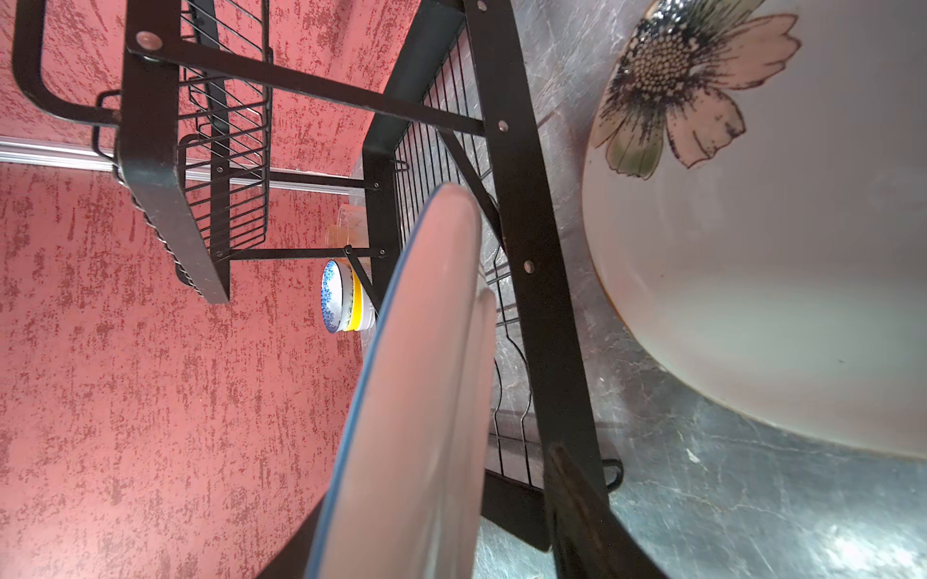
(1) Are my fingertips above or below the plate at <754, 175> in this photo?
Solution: Below.
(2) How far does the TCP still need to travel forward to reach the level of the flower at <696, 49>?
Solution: 0.122m.
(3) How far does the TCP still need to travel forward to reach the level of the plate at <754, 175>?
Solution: 0.082m.
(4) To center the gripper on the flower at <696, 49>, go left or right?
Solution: Right.
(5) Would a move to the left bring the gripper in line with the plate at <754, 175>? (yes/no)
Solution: No.
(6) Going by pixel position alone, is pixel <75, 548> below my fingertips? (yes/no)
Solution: Yes.
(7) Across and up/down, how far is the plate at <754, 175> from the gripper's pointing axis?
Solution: Right 0.130m, then up 0.062m.
